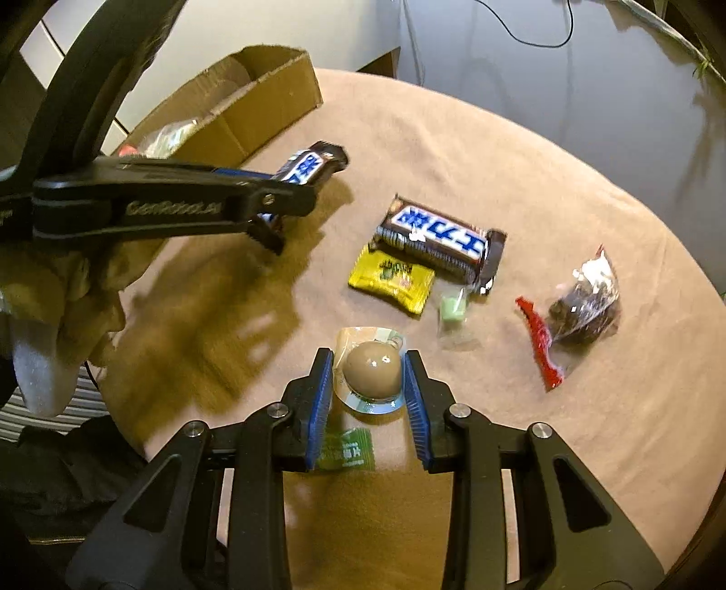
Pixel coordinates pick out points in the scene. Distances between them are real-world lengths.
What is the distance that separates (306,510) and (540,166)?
0.296 metres

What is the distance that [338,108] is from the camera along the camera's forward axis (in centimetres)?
23.4

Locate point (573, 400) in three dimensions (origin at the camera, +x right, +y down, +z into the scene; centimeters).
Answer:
(12.6, 6.2, 12.2)

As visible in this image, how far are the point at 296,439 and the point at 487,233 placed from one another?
15.0 cm

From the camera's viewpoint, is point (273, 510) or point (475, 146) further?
point (475, 146)

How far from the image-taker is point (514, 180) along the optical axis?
17.7 centimetres

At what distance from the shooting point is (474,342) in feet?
0.478

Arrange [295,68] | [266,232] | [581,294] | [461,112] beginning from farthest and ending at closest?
[461,112] > [295,68] > [266,232] > [581,294]

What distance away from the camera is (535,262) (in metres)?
0.155

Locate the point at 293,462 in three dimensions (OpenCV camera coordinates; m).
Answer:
(-0.018, 0.045, 0.065)

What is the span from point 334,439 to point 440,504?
70 mm

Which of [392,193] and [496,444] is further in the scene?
[392,193]

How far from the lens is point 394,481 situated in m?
0.126

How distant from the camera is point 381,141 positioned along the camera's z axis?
20.8 cm

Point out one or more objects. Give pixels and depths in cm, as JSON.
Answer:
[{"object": "green sachet", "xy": [347, 451], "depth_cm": 13.3}, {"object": "dark snack bag", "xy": [582, 304], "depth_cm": 11.3}, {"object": "green candy", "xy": [452, 310], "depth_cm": 15.0}, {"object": "domed jelly cup", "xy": [371, 370], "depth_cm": 12.0}, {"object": "yellow packet", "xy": [392, 277], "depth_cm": 15.8}]

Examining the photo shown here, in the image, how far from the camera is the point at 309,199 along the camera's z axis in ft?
0.486

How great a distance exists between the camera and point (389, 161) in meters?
0.199
